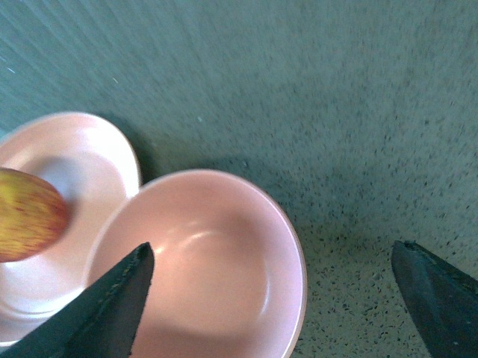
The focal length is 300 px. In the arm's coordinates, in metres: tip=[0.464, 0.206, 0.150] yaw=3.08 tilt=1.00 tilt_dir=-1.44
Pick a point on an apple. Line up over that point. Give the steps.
Apple: pixel (26, 217)
Going straight down, the gripper lands at: (288, 279)
Offset right in the picture ≈ -0.192 m
Offset up in the picture ≈ 0.046 m
Picture right, in the arm's axes = (cos(yaw), sin(yaw)) = (cos(3.08), sin(3.08)) = (-0.998, 0.062)
Picture up, in the arm's axes = (-sin(yaw), cos(yaw)) = (-0.062, -0.998)
Move = offset right * picture right + offset up * picture up = -0.192 * (-0.998, 0.062) + 0.046 * (-0.062, -0.998) = (0.189, -0.058) m
New position = tip + move = (0.464, 0.206) + (0.189, -0.058) = (0.653, 0.148) m
Length of the move = sqrt(0.189^2 + (-0.058)^2) = 0.198 m
Lined up before moving (within 0.02 m)? 0.198 >= 0.02, so no
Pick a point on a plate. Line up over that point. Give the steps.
Plate: pixel (75, 148)
Going straight down, the gripper lands at: (288, 279)
Offset right in the picture ≈ -0.211 m
Offset up in the picture ≈ 0.134 m
Picture right, in the arm's axes = (cos(yaw), sin(yaw)) = (cos(3.08), sin(3.08)) = (-0.998, 0.062)
Picture up, in the arm's axes = (-sin(yaw), cos(yaw)) = (-0.062, -0.998)
Move = offset right * picture right + offset up * picture up = -0.211 * (-0.998, 0.062) + 0.134 * (-0.062, -0.998) = (0.202, -0.147) m
New position = tip + move = (0.464, 0.206) + (0.202, -0.147) = (0.666, 0.059) m
Length of the move = sqrt(0.202^2 + (-0.147)^2) = 0.250 m
Lined up before moving (within 0.02 m)? 0.250 >= 0.02, so no
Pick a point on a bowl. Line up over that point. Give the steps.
Bowl: pixel (201, 261)
Going straight down, the gripper lands at: (288, 279)
Offset right in the picture ≈ -0.070 m
Offset up in the picture ≈ 0.021 m
Picture right, in the arm's axes = (cos(yaw), sin(yaw)) = (cos(3.08), sin(3.08)) = (-0.998, 0.062)
Picture up, in the arm's axes = (-sin(yaw), cos(yaw)) = (-0.062, -0.998)
Move = offset right * picture right + offset up * picture up = -0.070 * (-0.998, 0.062) + 0.021 * (-0.062, -0.998) = (0.069, -0.025) m
New position = tip + move = (0.464, 0.206) + (0.069, -0.025) = (0.533, 0.181) m
Length of the move = sqrt(0.069^2 + (-0.025)^2) = 0.073 m
Lined up before moving (within 0.02 m)? 0.073 >= 0.02, so no
